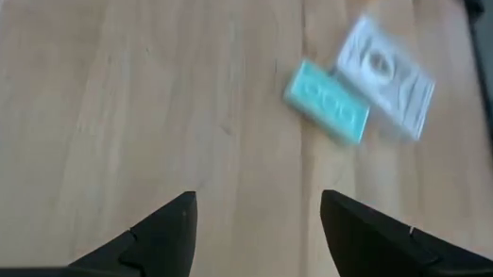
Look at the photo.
gripper has to go left to reach the blue block at column 315, row 93? (Y/N) Answer: N.
Determine the axial distance between the fingertips and the blue block at column 315, row 93. Answer: Approximately 0.118 meters.
How far is the blue block at column 315, row 93 displaced vertically from the end effector's aim, in the end effector frame? Answer: A correction of 0.018 meters up.
